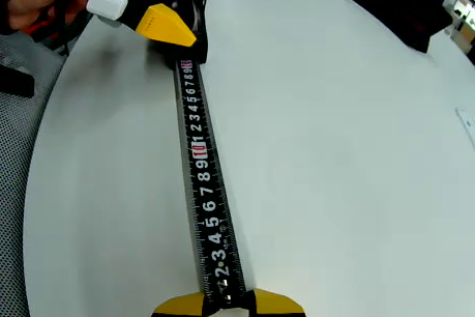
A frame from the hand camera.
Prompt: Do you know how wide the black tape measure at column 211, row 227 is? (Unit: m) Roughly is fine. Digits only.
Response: 0.02

